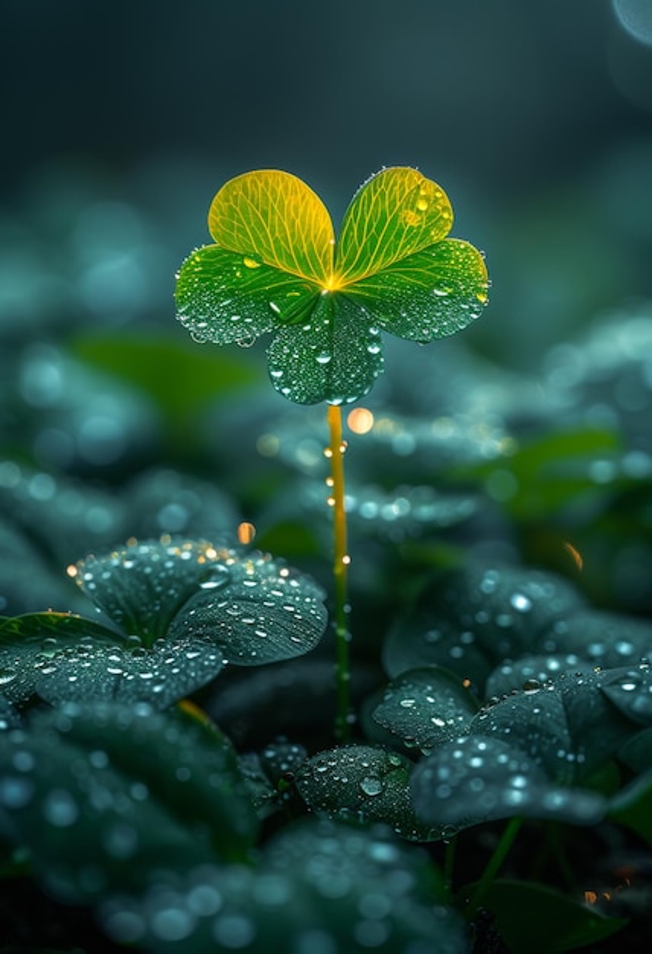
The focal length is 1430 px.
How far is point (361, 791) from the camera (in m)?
0.12
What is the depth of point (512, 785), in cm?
10.3
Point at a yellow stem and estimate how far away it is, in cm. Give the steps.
Pixel: (338, 575)
Opposite edges: (335, 404), (345, 739)
Span in the image = √((345 − 335)² + (739 − 404)²) = 335 px
Real span ≈ 3.1 cm
Depth = focal length × real span ÷ span in the image = 1430 × 3.1 ÷ 335 = 13.2 cm
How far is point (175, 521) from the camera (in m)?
0.17
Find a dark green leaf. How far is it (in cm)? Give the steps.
Pixel: (299, 899)
Opposite edges: (101, 915), (436, 893)
Span in the image = √((436 − 101)² + (915 − 893)²) = 336 px
Real span ≈ 2.2 cm
Depth = focal length × real span ÷ span in the image = 1430 × 2.2 ÷ 336 = 9.4 cm
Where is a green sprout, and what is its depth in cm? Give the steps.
Pixel: (328, 300)
Opposite edges: (296, 177), (341, 735)
Span in the image = √((341 − 296)² + (735 − 177)²) = 560 px
Real span ≈ 4.9 cm
Depth = focal length × real span ÷ span in the image = 1430 × 4.9 ÷ 560 = 12.5 cm
